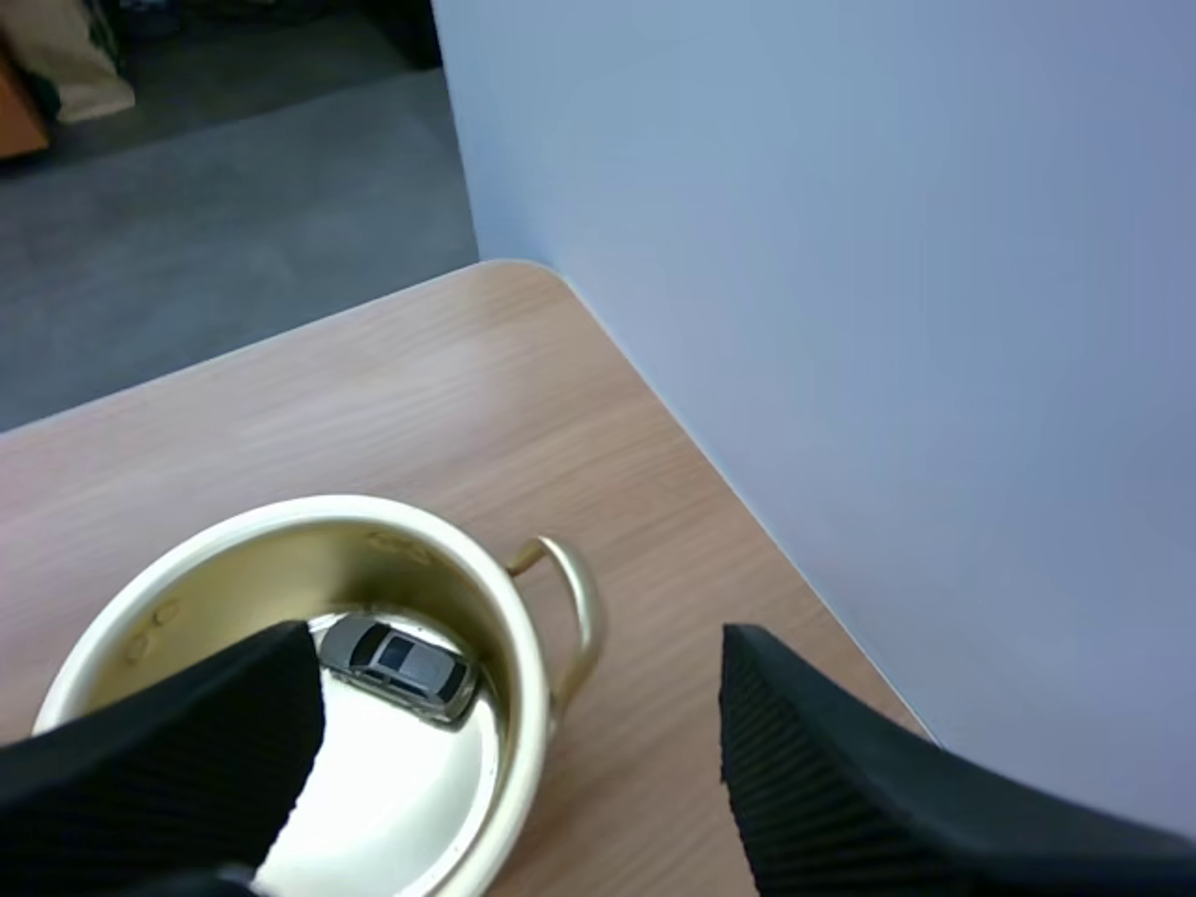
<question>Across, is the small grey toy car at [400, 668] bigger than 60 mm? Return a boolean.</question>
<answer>false</answer>
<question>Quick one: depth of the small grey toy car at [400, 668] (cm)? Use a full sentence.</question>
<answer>Relative to the camera, the small grey toy car at [400, 668] sits at a depth of 29.7 cm.</answer>
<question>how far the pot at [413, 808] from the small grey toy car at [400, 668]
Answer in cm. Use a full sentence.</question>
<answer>Taking depth into account, the pot at [413, 808] and the small grey toy car at [400, 668] are 5.4 cm apart.</answer>
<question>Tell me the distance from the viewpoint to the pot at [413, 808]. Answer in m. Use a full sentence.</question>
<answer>Along the camera's viewing axis, the pot at [413, 808] is 0.278 m out.</answer>
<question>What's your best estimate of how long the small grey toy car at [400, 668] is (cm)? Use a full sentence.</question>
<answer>The physical length of the small grey toy car at [400, 668] comes to roughly 6.8 cm.</answer>
